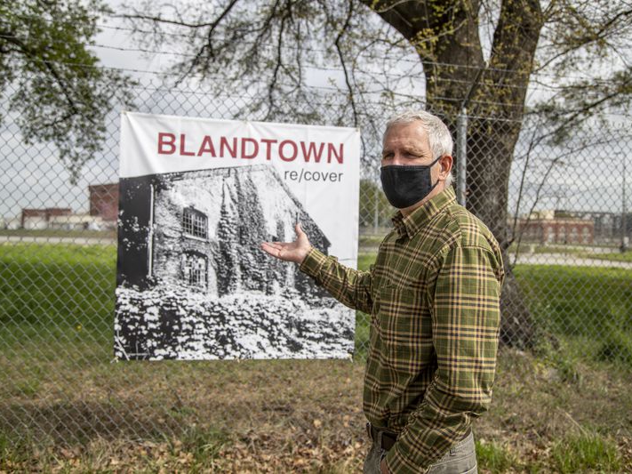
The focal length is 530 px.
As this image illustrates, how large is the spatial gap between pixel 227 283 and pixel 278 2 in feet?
17.2

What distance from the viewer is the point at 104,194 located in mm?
3778

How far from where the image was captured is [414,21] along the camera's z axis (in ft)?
23.0

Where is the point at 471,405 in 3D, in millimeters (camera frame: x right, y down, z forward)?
(466, 504, 1581)

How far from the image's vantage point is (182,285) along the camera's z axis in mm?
3612

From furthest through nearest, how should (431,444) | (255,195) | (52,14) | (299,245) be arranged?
(52,14)
(255,195)
(299,245)
(431,444)

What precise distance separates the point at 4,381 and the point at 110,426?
193cm

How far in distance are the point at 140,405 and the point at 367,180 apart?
9.68ft

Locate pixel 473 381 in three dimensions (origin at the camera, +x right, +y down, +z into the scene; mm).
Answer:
(468, 431, 1571)

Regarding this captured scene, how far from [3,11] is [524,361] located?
847 centimetres

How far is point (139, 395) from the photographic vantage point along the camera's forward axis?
514 centimetres

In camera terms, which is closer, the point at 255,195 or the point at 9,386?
the point at 255,195

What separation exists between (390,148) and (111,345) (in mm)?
6278

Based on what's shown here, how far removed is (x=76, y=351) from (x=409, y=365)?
6.07m

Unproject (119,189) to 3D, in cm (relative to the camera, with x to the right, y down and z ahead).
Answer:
(-130, -31, 347)

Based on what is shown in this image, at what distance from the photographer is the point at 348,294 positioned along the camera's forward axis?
7.93 ft

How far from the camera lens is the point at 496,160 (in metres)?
5.66

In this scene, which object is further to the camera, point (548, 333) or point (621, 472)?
point (548, 333)

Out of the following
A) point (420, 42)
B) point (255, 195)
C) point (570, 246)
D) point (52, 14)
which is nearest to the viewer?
point (255, 195)

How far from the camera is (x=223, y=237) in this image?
12.1 feet

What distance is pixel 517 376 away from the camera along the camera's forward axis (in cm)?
561

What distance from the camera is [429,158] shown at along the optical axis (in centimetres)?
195

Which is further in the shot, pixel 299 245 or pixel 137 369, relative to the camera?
pixel 137 369
